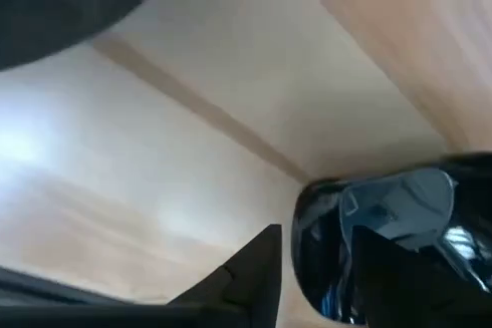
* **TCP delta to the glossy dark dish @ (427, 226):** 3.0 cm to the right; 1.1 cm up; 1.2 cm back
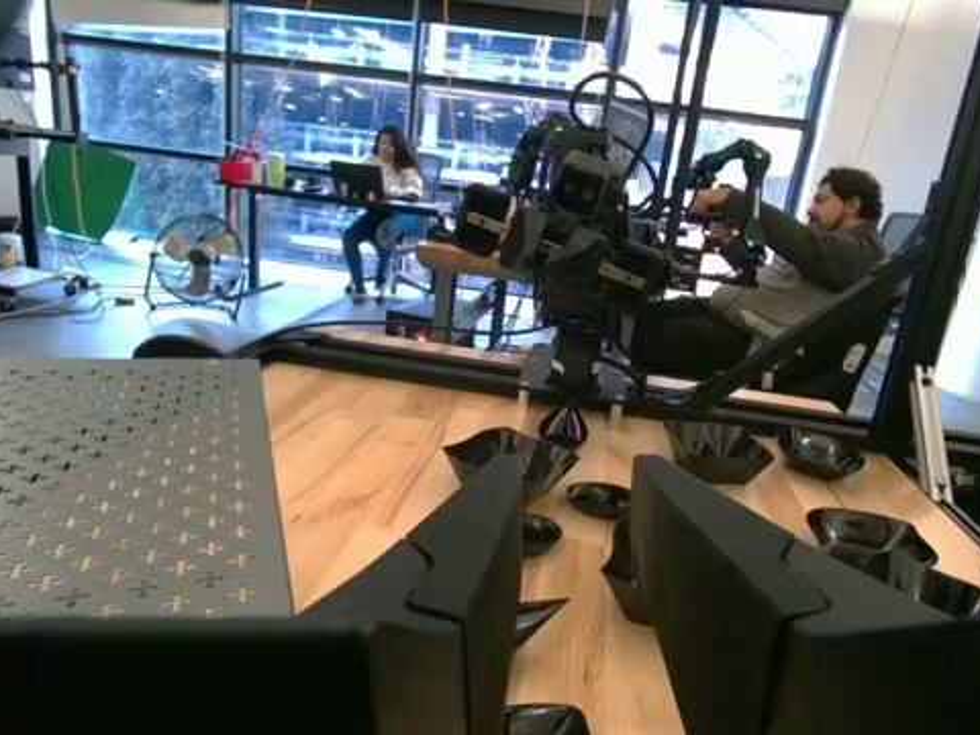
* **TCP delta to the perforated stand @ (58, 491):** 16.3 cm to the left; 5.4 cm down; 9.2 cm forward
